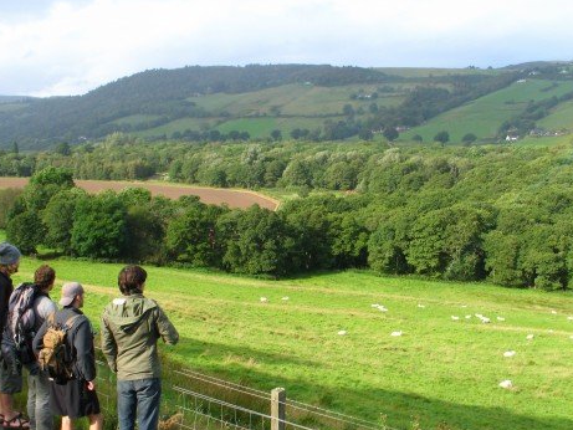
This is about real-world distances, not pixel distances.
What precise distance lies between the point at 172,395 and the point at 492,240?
61.4m

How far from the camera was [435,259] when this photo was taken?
70.1 m

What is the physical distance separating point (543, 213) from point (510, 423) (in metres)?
55.7

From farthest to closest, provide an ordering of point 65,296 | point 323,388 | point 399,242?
point 399,242 → point 323,388 → point 65,296

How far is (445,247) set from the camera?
69613 millimetres

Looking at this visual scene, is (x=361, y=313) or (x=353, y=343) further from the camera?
(x=361, y=313)

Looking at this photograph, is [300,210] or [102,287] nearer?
[102,287]

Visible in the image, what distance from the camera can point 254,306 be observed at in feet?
167

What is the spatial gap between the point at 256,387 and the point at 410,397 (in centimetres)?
613

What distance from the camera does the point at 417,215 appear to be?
73.9 m

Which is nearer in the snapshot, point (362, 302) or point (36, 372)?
point (36, 372)

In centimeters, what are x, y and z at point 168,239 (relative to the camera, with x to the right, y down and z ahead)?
(-1240, 256, 7315)

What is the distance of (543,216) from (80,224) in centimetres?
4822

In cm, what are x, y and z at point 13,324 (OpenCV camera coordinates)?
(-335, 135, 846)

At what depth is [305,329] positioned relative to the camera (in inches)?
1643

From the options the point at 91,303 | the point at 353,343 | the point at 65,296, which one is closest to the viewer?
the point at 65,296

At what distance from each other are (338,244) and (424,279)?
9979 millimetres

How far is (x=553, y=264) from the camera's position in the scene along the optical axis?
211 ft

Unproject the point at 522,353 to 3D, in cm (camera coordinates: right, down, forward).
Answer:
(1204, 707, 3559)

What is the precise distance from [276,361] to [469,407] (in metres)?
8.91

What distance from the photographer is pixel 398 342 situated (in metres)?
38.1

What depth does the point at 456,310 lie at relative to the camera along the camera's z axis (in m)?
52.0

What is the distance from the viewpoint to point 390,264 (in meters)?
72.4
